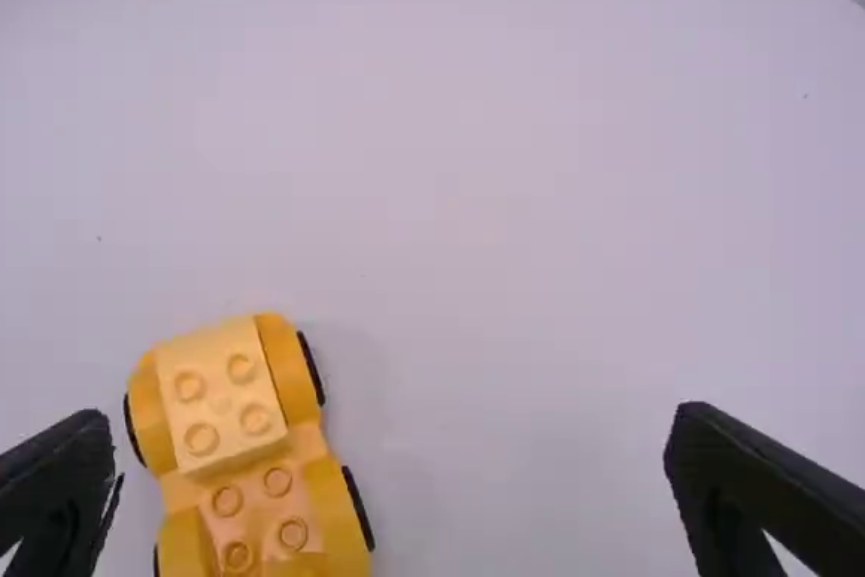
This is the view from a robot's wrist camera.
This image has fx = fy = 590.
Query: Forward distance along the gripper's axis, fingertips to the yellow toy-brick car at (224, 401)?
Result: 62 mm.
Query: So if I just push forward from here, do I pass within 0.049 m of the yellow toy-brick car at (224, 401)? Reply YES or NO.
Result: NO.
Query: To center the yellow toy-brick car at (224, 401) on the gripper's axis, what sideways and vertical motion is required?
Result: 50 mm to the left / 50 mm down.
